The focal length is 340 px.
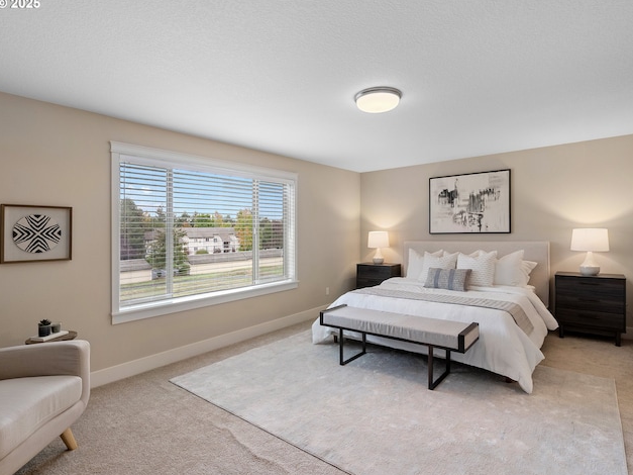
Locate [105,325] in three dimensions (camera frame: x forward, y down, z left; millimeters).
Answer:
(3095, 800, 1911)

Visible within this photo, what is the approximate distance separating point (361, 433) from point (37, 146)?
129 inches

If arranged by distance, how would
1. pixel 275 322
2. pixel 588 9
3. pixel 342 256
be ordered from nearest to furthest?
1. pixel 588 9
2. pixel 275 322
3. pixel 342 256

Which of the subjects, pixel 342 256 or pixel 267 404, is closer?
pixel 267 404

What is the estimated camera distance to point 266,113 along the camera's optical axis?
3.16 meters

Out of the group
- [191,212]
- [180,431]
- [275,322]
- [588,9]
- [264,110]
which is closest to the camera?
[588,9]

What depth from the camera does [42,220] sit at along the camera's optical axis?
275cm

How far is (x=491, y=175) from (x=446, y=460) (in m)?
4.06

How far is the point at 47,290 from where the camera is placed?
9.13 feet

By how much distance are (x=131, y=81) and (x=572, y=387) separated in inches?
164

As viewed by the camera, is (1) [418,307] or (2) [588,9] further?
(1) [418,307]

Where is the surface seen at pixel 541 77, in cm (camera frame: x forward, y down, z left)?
(245, -115, -162)

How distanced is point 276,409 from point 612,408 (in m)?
2.43

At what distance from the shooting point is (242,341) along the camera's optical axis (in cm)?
420

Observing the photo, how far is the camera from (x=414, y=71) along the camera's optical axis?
2.36 m

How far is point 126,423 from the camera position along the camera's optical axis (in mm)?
2385

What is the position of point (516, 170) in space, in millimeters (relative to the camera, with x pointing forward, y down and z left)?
(4733, -932, -2778)

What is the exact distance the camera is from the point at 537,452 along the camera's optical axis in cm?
200

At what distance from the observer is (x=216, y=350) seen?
12.8 feet

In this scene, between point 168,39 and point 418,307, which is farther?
point 418,307

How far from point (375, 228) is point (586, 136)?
10.4ft

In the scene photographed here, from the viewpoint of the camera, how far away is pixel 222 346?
4.01 m

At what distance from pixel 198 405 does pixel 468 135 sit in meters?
3.89
